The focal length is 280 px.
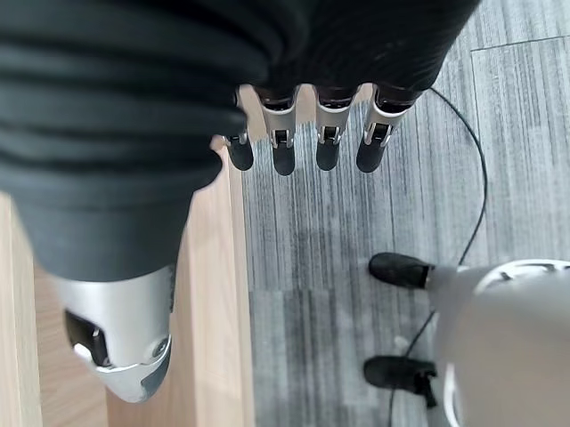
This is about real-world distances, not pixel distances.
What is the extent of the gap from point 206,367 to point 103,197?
65.8cm

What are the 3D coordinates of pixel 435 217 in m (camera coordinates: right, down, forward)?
(0.341, -0.020, 0.583)

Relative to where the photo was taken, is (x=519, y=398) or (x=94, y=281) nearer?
(x=94, y=281)

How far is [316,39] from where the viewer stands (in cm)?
6.6

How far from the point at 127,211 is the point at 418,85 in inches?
3.95

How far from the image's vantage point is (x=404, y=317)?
0.591 m

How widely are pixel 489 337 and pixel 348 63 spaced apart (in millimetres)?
209

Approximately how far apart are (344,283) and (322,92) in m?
0.556

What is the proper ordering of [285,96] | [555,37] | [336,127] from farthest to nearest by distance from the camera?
[555,37]
[336,127]
[285,96]

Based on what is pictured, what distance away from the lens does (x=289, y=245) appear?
0.653 m

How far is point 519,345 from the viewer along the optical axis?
16.6 cm

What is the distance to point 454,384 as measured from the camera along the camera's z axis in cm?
21.3

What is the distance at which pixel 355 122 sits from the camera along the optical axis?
24.62 inches

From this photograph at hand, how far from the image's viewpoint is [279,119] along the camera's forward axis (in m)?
0.144

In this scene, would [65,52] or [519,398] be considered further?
[519,398]

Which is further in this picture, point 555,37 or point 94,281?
point 555,37

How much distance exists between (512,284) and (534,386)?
0.262 ft

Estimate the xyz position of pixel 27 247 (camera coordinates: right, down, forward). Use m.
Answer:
(-0.227, 0.019, 0.259)

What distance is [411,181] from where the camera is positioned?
595 millimetres

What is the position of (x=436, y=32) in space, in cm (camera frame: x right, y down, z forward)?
(4.1, -4.9, 7.0)

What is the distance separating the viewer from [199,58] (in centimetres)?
5.1

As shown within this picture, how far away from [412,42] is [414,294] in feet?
2.001

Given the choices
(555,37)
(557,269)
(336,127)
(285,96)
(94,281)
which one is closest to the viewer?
(94,281)
